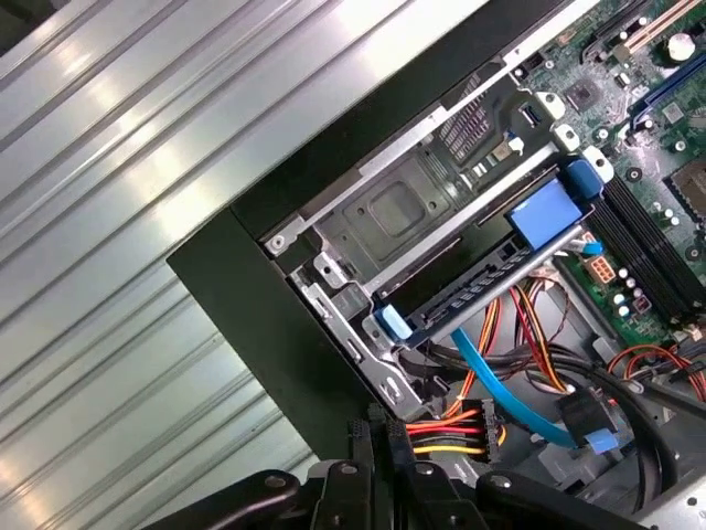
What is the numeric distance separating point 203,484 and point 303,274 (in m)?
0.268

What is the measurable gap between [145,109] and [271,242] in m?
0.250

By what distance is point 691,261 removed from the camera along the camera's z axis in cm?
32.9

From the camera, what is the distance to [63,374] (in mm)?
365

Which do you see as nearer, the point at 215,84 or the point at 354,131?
the point at 354,131

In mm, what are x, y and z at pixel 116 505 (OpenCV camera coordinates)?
(-200, 198, 365)

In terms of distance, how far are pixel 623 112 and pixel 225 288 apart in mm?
322

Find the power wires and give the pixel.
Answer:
(447,430)

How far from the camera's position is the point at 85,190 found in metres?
0.361

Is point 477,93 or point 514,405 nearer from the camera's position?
point 477,93

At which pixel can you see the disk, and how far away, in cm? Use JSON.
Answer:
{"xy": [487, 285], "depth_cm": 20.5}

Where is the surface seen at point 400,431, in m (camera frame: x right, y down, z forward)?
(0.015, 0.051, 0.138)

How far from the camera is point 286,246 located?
187 mm

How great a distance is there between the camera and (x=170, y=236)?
1.185 feet

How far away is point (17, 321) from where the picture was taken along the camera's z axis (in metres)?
0.366

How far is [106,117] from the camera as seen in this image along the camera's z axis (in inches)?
14.11

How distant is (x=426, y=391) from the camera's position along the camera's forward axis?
28.8 centimetres

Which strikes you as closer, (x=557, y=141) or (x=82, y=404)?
(x=557, y=141)

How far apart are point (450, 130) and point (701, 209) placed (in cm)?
20.3
